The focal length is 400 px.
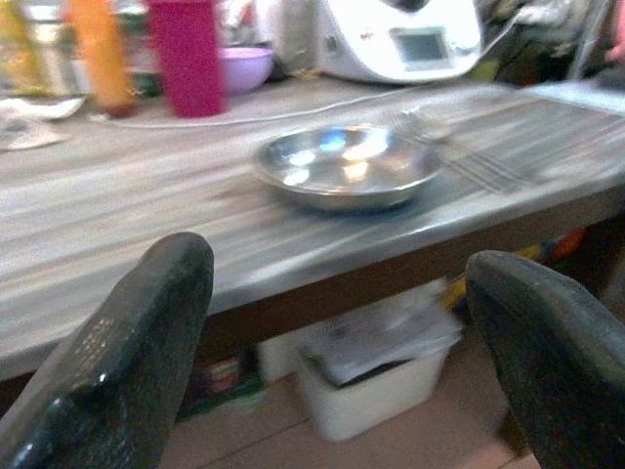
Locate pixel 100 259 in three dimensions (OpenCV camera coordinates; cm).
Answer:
(-14.4, 1.5, 26.4)

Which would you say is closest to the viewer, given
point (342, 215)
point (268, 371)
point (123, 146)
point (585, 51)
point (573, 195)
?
point (342, 215)

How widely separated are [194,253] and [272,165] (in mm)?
263

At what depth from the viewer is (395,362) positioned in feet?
2.682

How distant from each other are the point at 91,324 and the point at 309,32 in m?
0.913

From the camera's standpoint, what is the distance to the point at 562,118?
558 millimetres

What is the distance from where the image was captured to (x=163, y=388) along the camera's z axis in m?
0.071

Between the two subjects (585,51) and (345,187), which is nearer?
(345,187)

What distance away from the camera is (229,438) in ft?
2.921

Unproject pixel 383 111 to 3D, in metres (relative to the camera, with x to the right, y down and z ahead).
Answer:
(0.098, -0.183, 0.580)

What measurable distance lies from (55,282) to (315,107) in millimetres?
455

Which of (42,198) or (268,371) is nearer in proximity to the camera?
(42,198)

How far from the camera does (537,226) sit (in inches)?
14.26

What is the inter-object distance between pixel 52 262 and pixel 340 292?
0.641 ft

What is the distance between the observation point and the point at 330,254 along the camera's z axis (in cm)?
27.2

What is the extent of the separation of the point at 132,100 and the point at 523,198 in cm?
52.0

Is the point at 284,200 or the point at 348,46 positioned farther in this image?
the point at 348,46

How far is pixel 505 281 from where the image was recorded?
3.23 inches

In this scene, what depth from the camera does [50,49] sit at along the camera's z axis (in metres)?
0.611

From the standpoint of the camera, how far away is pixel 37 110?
564 millimetres

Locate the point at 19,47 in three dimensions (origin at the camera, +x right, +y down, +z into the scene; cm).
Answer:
(-46.1, -29.5, 61.2)

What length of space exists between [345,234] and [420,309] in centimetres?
65.4

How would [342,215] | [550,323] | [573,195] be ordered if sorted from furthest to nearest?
[573,195] → [342,215] → [550,323]
